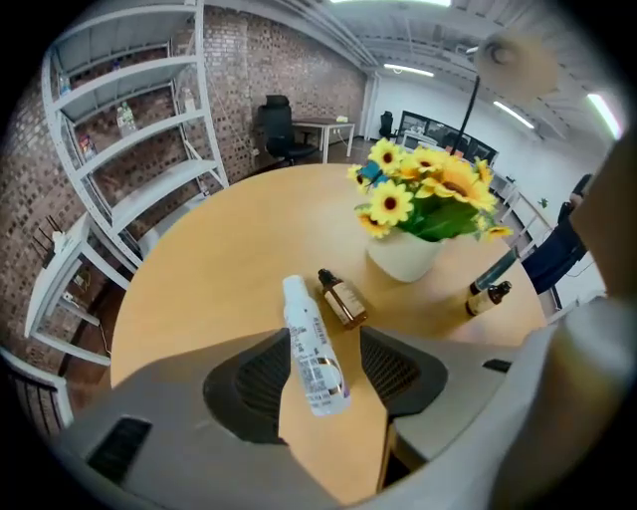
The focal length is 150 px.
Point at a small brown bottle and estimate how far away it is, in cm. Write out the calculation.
Position in the image: (345, 305)
Endpoints: (329, 304), (350, 289)
Apparent size = √((350 - 329)² + (304 - 289)²) = 26 px
Physical size ≈ 2.8 cm
Depth = focal length × physical size / apparent size = 150 × 2.8 / 26 = 16.2 cm
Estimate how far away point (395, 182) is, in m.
0.136
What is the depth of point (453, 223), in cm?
13.8
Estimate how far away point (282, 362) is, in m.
0.080
